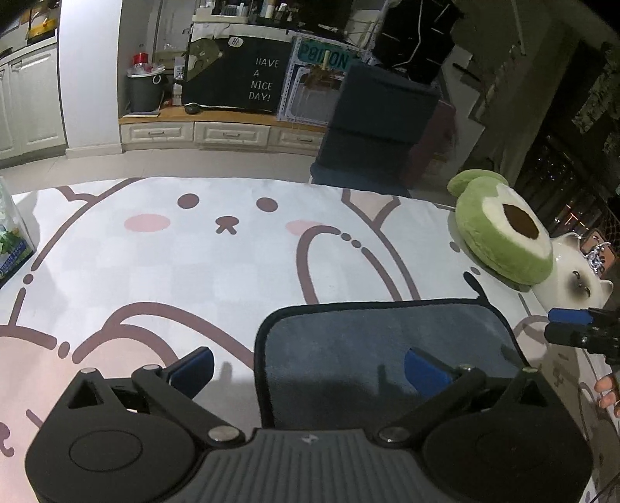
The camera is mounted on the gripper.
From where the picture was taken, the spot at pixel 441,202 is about 1.996 meters away.
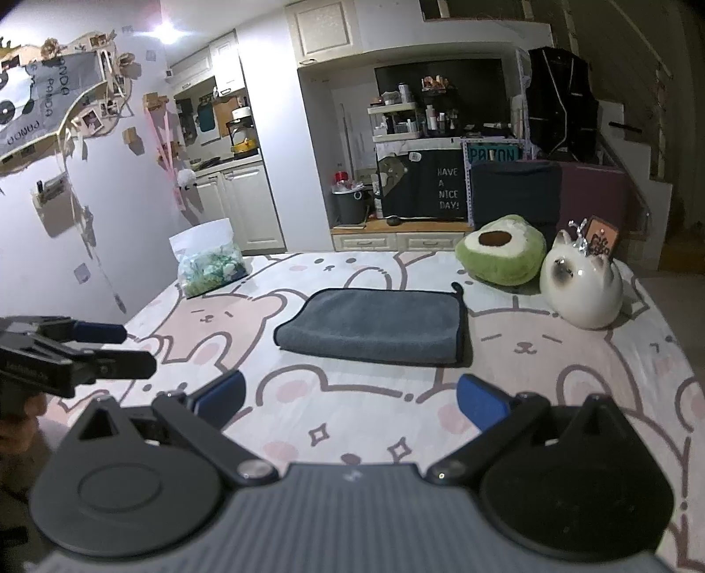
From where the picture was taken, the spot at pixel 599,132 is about 1.388 meters away.
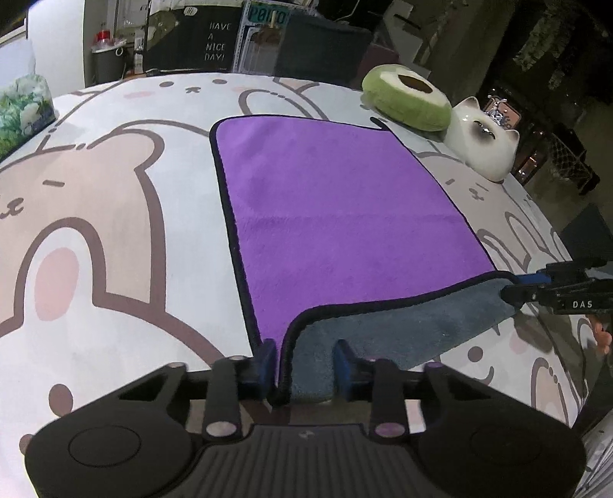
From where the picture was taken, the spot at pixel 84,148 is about 0.223 meters away.
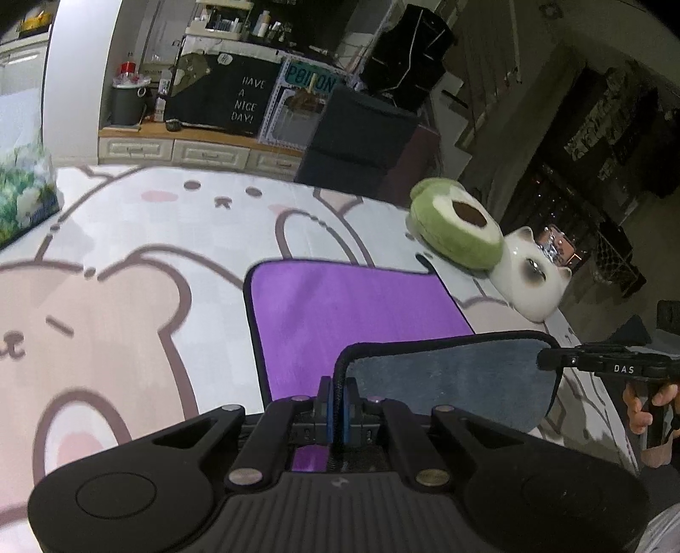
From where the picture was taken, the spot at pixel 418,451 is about 0.071 meters away.
